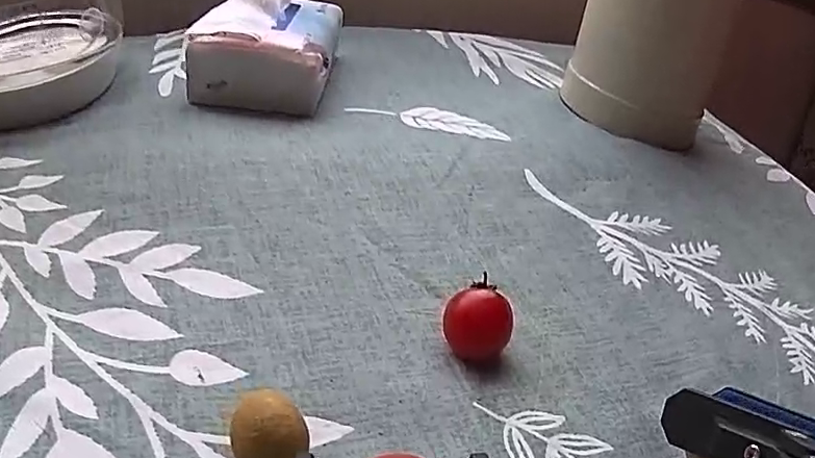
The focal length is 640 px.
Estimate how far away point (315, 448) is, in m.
0.220
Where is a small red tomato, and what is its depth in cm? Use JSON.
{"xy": [478, 321], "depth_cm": 25.3}
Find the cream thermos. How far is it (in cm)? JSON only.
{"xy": [665, 8], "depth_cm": 41.0}
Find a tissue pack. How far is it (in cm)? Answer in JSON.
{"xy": [268, 52], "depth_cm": 38.8}
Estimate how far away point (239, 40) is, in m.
0.387
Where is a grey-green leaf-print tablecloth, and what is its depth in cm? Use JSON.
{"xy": [353, 217], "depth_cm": 32.4}
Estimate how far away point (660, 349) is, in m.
0.281
